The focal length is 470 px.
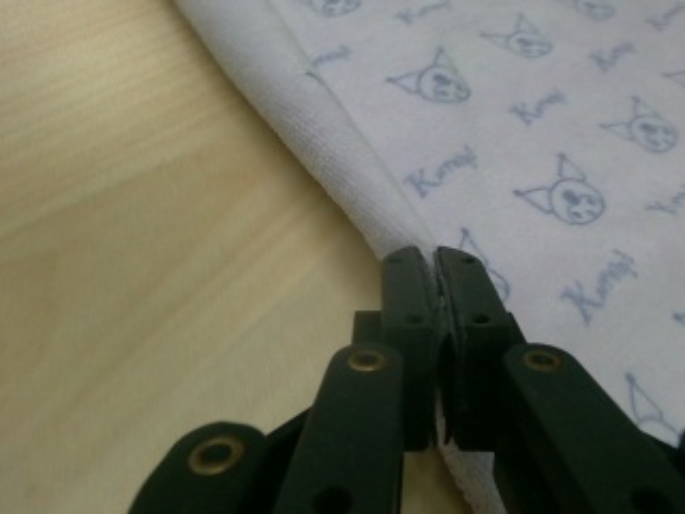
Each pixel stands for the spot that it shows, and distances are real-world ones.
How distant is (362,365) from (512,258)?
2.89 inches

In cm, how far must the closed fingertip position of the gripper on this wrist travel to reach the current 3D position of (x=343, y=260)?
2.4

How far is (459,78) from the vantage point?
6.66 inches

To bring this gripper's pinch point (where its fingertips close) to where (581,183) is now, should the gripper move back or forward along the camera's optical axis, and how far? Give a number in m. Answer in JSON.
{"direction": "forward", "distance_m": 0.043}

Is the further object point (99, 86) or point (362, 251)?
point (99, 86)

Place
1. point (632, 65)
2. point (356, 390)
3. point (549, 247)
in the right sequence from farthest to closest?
point (632, 65), point (549, 247), point (356, 390)

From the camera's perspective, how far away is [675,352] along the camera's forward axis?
121 millimetres

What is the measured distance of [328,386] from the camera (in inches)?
2.57

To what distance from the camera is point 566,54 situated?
7.35 inches

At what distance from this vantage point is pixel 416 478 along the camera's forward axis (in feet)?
0.309

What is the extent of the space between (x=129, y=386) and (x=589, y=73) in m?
0.199

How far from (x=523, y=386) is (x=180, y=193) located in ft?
0.363

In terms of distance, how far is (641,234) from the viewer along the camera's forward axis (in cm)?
14.7

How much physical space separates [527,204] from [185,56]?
0.127 meters

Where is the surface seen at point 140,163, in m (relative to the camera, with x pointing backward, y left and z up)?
(-0.142, 0.059, 0.027)

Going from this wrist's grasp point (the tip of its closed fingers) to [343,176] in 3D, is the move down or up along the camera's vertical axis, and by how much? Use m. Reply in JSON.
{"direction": "up", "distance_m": 0.028}

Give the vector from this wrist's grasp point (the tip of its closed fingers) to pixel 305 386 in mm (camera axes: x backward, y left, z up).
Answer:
(-3, 29, -24)

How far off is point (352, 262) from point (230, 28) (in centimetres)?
8.6

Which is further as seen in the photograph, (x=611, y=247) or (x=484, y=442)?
(x=611, y=247)

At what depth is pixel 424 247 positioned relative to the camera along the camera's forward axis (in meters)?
0.108

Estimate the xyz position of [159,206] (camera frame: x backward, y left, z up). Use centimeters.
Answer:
(-13.6, 5.1, 1.4)

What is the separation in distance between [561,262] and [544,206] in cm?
2.3

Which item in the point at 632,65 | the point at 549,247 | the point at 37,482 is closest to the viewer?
the point at 37,482

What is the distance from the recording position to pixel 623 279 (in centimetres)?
13.2

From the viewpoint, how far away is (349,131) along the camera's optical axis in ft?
0.415

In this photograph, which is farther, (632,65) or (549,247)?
(632,65)

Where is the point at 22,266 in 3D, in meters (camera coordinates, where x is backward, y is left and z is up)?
(-0.123, 0.080, -0.002)
